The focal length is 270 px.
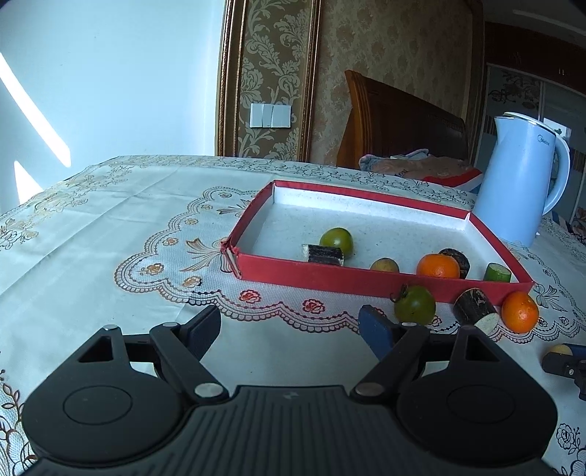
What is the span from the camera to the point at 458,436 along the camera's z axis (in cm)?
3.7

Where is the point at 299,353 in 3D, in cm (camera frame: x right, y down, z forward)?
(0.6, 7.4, 17.5)

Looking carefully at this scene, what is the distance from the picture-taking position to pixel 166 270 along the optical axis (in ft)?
0.783

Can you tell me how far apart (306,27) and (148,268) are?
1.074 metres

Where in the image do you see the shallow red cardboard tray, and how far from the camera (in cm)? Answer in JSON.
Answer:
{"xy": [366, 280], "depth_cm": 21.9}

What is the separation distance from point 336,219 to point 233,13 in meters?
0.811

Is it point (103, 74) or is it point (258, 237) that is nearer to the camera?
point (258, 237)

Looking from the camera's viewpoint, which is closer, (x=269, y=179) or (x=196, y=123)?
(x=269, y=179)

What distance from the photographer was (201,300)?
20.9 cm

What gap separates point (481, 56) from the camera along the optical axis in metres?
1.971

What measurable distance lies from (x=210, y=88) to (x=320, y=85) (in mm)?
522

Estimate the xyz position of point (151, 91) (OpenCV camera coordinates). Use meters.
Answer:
(-0.443, -0.483, 0.692)

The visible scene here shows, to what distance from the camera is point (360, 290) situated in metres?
0.228

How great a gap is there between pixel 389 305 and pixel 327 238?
0.089 meters

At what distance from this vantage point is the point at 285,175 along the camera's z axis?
53.5 centimetres

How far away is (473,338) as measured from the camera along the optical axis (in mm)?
76

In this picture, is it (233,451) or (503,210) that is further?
(503,210)

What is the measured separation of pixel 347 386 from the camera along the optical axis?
15.4 cm
